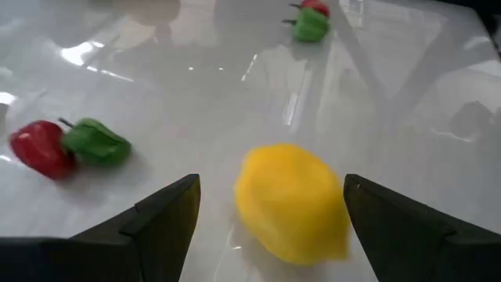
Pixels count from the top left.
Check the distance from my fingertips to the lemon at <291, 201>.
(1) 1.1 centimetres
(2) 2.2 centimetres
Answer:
1
